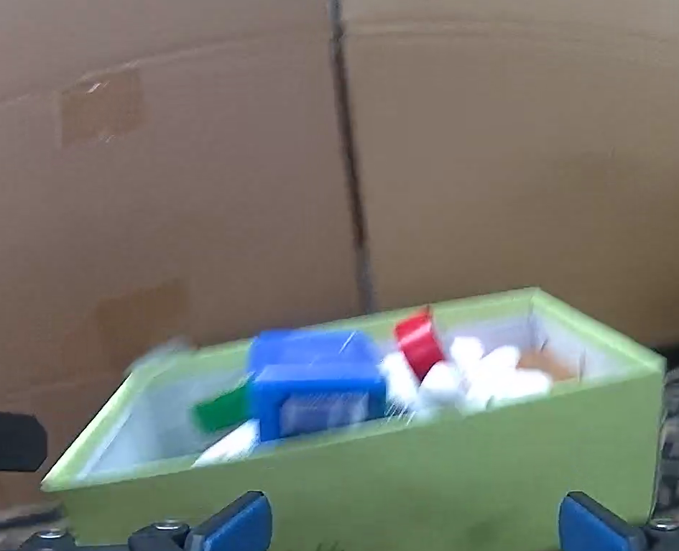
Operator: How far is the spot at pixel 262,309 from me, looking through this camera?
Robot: About 37.5 cm.
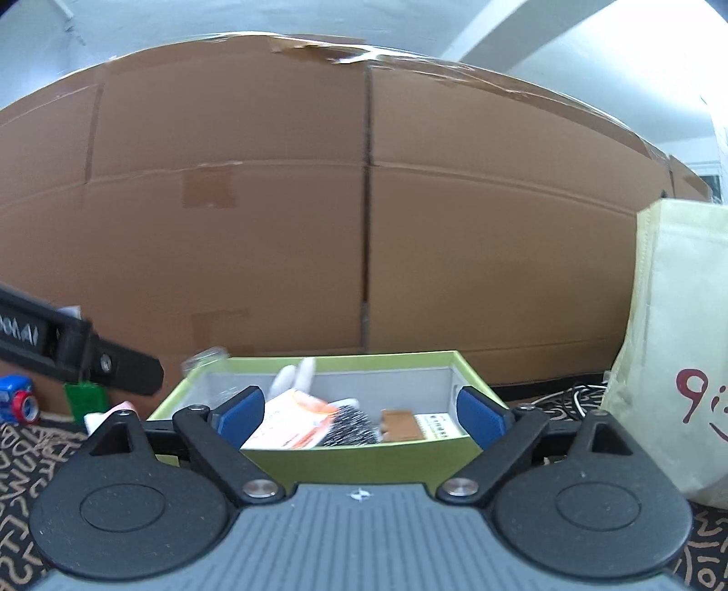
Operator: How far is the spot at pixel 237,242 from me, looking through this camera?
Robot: About 34.9 cm.
